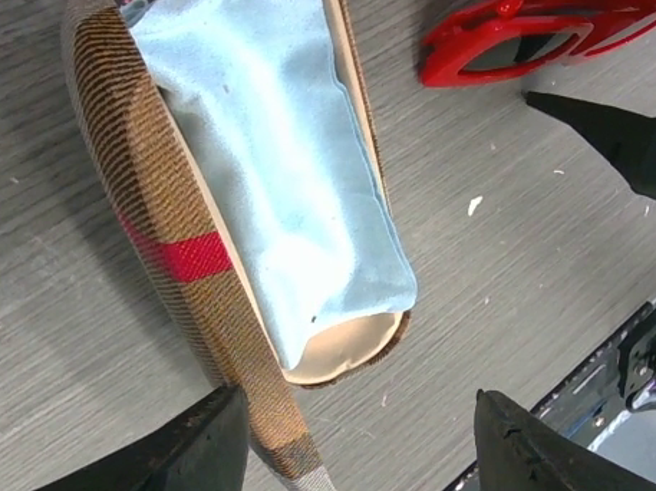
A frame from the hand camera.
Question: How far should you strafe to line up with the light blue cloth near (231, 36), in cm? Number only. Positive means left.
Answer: 3

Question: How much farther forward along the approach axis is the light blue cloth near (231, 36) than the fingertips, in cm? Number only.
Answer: 7

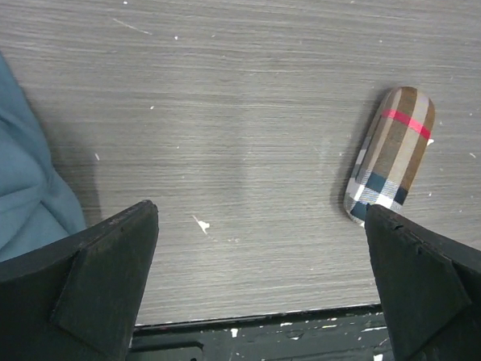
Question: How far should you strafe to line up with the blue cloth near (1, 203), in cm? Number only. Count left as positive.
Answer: 18

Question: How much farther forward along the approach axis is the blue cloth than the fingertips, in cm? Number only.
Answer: 5

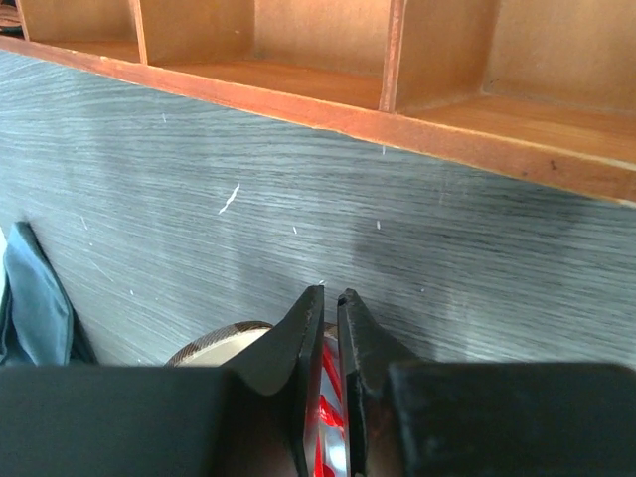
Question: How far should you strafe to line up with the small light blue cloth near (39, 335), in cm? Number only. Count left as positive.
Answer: 28

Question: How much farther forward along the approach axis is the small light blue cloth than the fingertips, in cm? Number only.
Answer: 11

